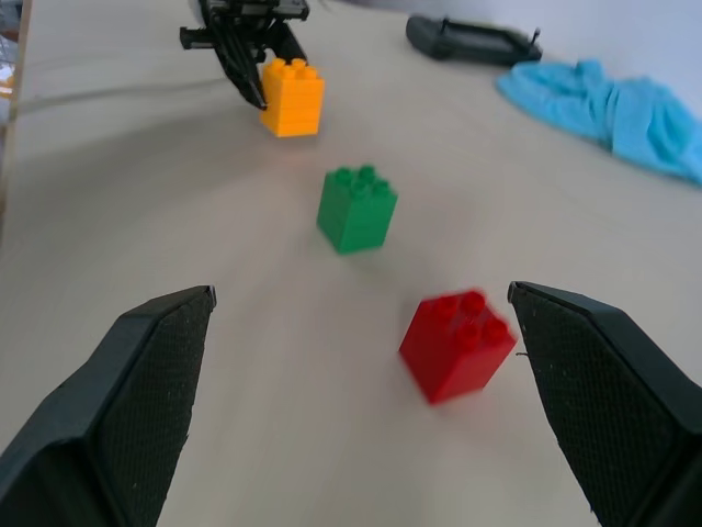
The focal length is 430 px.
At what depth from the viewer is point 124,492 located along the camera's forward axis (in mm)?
60

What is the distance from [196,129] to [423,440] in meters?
0.277

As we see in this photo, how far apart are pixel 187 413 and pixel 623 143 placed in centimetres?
55.0

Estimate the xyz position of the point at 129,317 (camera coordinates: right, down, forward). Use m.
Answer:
(-0.038, 0.010, 0.075)

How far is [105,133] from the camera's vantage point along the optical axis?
30.7 centimetres

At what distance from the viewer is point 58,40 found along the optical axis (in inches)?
16.12

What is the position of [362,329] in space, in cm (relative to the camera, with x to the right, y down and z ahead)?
(0.8, 3.5, 22.2)

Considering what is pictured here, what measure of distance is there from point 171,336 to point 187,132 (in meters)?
0.289

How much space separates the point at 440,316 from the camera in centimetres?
18.5

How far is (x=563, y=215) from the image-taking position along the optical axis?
0.357 meters

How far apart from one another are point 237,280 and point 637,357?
0.193 meters

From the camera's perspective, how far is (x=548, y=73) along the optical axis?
23.75 inches

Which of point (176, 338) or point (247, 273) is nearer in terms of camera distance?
point (176, 338)

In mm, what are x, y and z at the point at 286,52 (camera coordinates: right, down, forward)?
(-49, -170, 351)

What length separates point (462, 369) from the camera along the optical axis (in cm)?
18.2

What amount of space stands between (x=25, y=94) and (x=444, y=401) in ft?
1.202

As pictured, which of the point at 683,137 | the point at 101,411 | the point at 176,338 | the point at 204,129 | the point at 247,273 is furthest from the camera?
the point at 683,137

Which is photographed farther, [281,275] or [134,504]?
[281,275]

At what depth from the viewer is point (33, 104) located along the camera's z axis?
0.317 metres

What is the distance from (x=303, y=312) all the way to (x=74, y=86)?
0.289 m

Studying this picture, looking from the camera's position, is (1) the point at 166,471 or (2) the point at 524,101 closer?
(1) the point at 166,471

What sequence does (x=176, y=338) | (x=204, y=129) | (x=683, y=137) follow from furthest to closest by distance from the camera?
(x=683, y=137) > (x=204, y=129) > (x=176, y=338)

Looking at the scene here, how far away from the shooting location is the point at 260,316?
214mm
